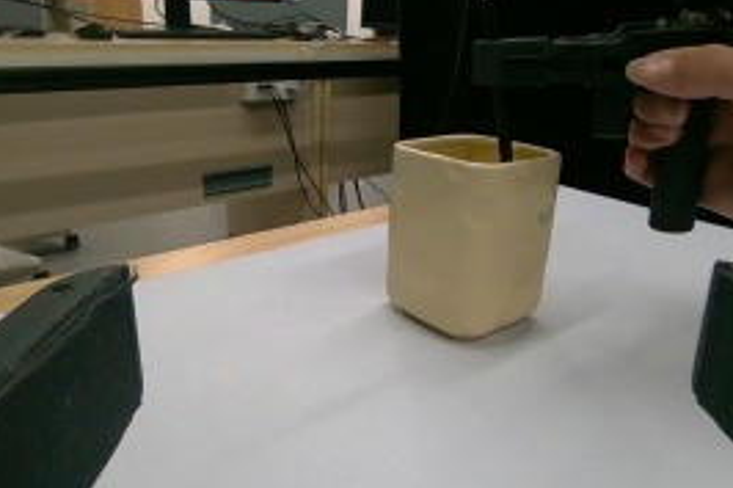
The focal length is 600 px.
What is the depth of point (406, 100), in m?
1.530
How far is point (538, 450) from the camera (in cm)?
27.2
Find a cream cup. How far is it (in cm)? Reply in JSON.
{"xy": [472, 235], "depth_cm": 33.3}
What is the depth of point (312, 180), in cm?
173.3
